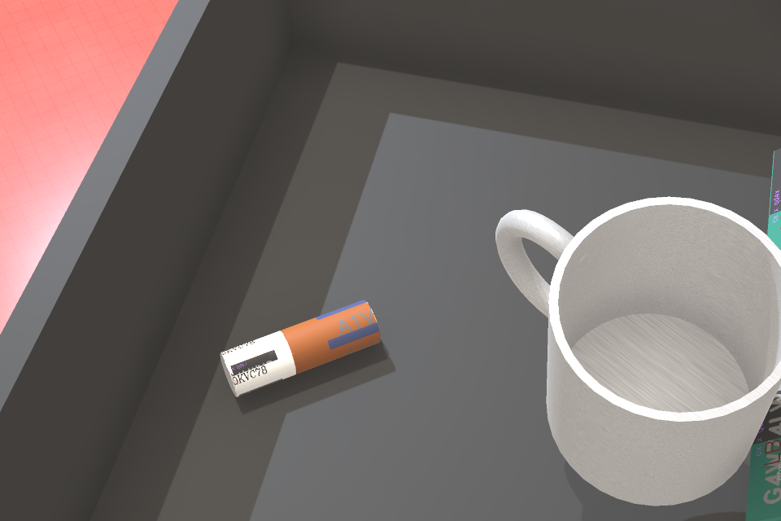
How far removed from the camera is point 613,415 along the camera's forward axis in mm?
393

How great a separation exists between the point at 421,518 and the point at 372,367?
0.078 metres

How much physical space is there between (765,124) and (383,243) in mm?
218

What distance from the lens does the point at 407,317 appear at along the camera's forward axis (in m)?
0.575

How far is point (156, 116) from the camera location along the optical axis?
19.70 inches

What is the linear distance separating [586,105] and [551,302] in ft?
0.918

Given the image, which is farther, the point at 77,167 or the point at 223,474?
the point at 77,167

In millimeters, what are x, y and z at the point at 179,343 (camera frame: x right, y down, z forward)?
(-98, 39, 567)

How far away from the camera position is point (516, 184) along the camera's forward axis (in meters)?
0.626

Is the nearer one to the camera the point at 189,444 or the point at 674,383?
the point at 674,383

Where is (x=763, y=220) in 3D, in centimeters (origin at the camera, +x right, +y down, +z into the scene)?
(18.6, -2.0, 61.0)

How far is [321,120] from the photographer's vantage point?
0.655 meters

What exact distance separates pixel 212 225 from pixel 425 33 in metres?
0.160

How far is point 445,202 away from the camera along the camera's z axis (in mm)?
619

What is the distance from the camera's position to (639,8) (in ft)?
2.010

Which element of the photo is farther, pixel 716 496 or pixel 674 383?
pixel 716 496

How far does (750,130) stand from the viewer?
0.648 meters
